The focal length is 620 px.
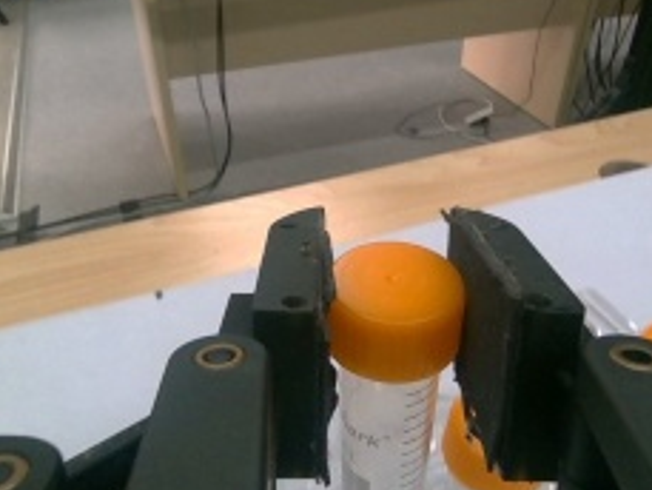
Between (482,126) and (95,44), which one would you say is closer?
(482,126)

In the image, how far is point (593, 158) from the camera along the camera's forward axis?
477 mm

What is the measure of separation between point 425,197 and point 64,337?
0.251 metres

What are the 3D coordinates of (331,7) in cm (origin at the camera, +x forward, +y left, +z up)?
(147.5, -1.3, 56.5)

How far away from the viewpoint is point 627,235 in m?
0.368

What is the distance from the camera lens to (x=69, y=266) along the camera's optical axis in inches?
15.04

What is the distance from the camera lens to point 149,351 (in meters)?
0.298

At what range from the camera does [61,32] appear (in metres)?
2.766

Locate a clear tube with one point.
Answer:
(394, 320)

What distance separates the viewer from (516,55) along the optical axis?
202.3cm

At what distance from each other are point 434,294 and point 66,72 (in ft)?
8.472

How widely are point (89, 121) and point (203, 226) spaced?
181.5cm

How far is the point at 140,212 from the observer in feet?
5.248

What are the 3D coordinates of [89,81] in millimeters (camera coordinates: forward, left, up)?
(2303, 881, 610)

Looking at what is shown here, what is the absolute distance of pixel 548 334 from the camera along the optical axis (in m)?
0.077

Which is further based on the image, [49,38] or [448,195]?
[49,38]

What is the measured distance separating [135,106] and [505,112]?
1.250 meters

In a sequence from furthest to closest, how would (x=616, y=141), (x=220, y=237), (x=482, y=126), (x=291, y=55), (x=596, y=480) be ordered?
(x=482, y=126) → (x=291, y=55) → (x=616, y=141) → (x=220, y=237) → (x=596, y=480)
